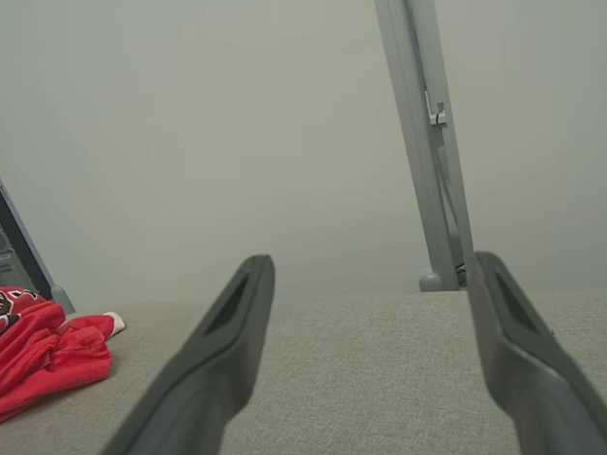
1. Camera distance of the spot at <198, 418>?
The spot at <198, 418> sits 7.3 centimetres from the camera.
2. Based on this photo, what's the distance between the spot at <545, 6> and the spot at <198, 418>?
In the real scene, the spot at <545, 6> and the spot at <198, 418> are separated by 60.4 centimetres, point to point.
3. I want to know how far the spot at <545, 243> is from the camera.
Relative to the camera, the spot at <545, 243> sits at a depth of 63.4 centimetres.
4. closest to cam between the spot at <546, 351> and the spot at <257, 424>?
Between the spot at <257, 424> and the spot at <546, 351>, the nearer to the camera turns out to be the spot at <546, 351>.
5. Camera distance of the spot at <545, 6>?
From where the picture was taken, the spot at <545, 6> is about 51.9 centimetres away.
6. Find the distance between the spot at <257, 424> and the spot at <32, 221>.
As the crow flies, the spot at <257, 424> to the spot at <32, 221> is 102.5 centimetres.
